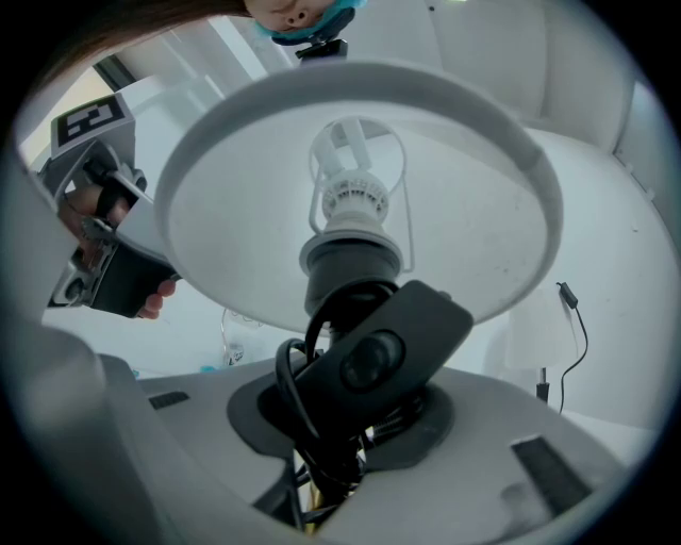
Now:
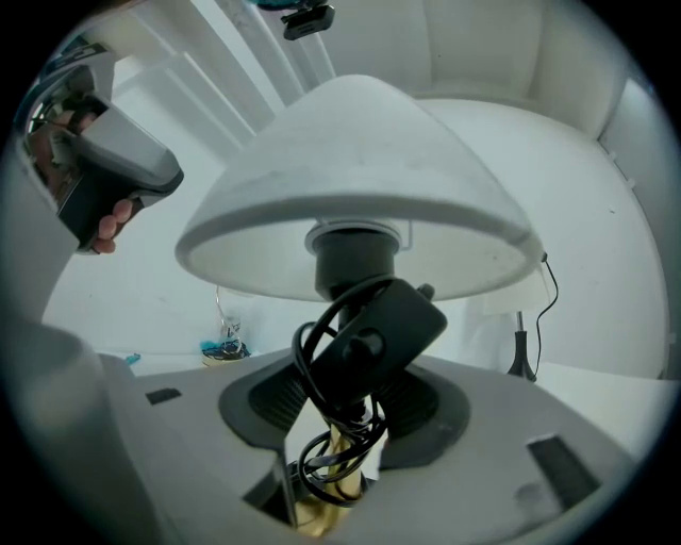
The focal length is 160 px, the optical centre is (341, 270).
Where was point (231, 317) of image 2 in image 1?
[234, 345]
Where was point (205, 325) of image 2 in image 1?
[209, 351]
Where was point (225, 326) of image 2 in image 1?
[227, 353]
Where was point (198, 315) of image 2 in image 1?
[201, 341]
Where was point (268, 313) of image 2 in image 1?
[273, 345]
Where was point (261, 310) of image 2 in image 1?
[266, 341]
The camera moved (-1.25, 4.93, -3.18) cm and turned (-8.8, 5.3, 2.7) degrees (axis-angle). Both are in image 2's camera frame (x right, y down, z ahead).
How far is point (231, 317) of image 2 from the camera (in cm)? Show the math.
Match in image 1: (234, 345)
Lens distortion: too large to triangulate
Depth by eye ≈ 60.3 cm
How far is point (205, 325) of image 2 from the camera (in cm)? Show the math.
Match in image 1: (209, 351)
Lens distortion: too large to triangulate
Depth by eye ≈ 50.8 cm
